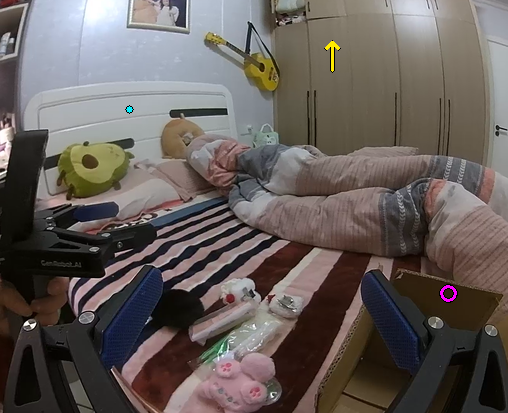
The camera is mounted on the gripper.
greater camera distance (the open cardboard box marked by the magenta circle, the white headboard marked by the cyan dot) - the white headboard
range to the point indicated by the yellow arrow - 1.728 metres
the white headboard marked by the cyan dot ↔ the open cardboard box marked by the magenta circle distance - 1.428 metres
